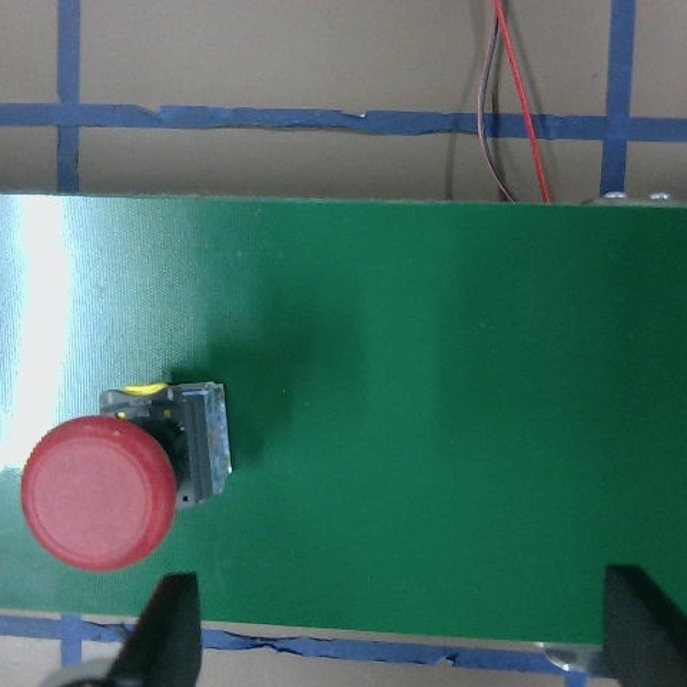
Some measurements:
Along the hand's own axes, what displacement gets it to the red button at (99, 495)?
Answer: left 7 cm; up 2 cm; forward 1 cm
